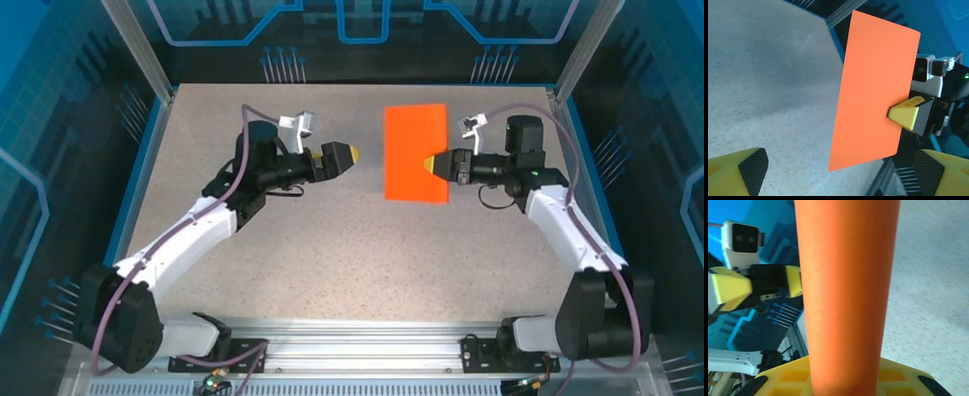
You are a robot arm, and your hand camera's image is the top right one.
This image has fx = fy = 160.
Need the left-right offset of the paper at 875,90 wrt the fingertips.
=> right: 4.4 cm
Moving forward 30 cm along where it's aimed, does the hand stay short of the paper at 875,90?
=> no
